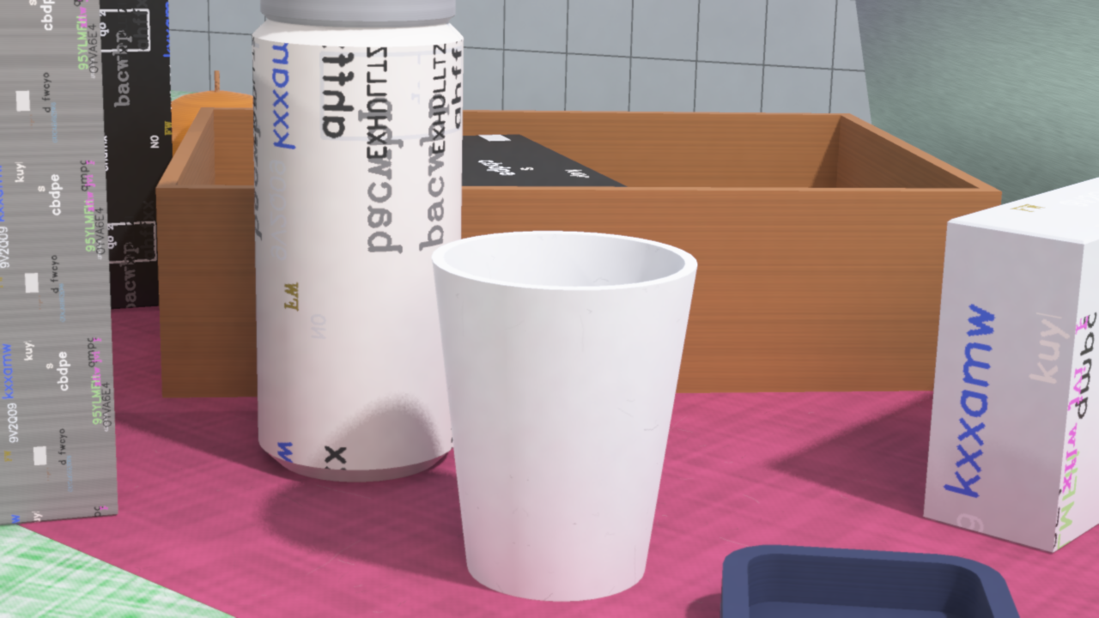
Query: Give the 3D distance separating the cup at (560, 402) and the jar at (354, 231).
Result: Approx. 109 mm.
Query: depth of the jar at (354, 231)
Result: Approx. 521 mm.
Query: Depth reading at the cup at (560, 402)?
Result: Approx. 442 mm.
